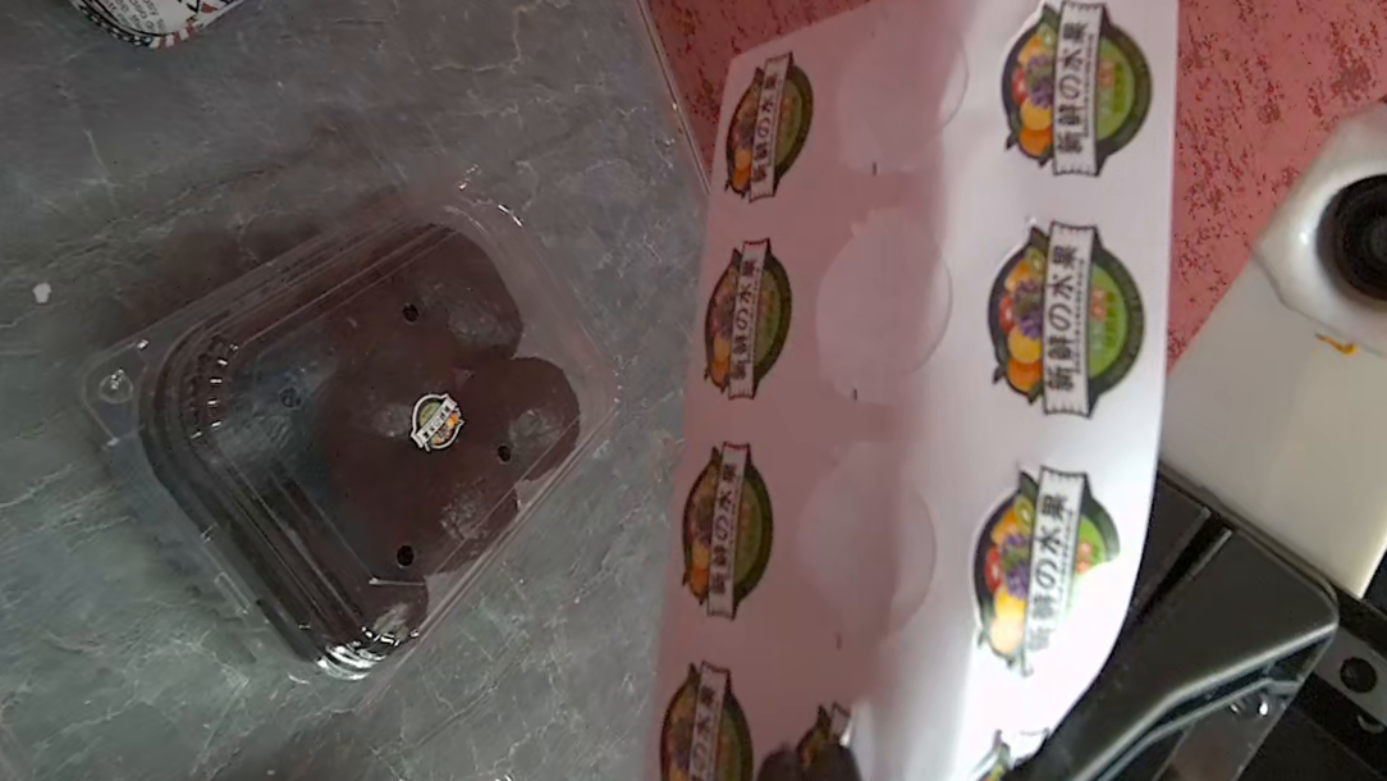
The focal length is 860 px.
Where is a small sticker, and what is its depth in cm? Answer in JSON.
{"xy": [1051, 529], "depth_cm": 9.2}
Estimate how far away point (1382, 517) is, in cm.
15.3
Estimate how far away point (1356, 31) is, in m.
0.59
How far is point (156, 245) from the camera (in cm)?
37.3
